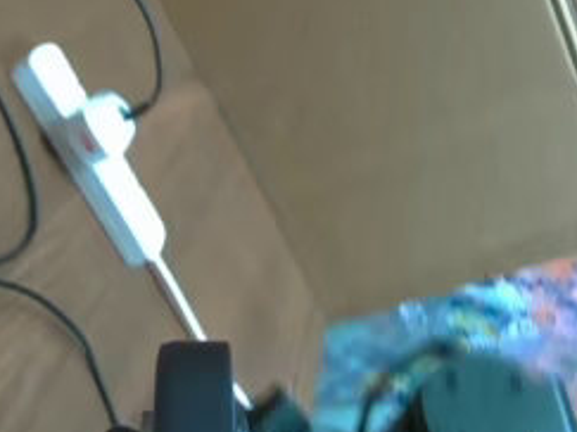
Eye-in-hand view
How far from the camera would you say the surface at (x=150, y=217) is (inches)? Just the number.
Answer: 27.6
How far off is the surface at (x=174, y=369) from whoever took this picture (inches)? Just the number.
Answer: 3.6
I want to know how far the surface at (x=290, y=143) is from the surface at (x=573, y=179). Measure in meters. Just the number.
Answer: 0.358
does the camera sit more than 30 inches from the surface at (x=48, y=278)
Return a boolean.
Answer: false
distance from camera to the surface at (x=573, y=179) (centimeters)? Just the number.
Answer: 101.1
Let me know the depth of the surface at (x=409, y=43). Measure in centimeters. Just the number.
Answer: 96.3
